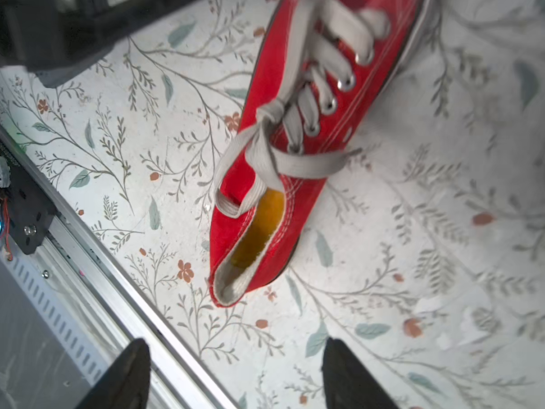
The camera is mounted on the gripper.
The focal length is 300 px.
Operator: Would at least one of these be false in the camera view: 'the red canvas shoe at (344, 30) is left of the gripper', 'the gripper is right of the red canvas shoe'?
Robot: yes
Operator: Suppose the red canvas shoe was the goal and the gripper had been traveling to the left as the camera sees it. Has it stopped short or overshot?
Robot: overshot
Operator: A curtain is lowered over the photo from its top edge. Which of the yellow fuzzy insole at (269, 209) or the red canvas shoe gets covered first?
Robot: the red canvas shoe
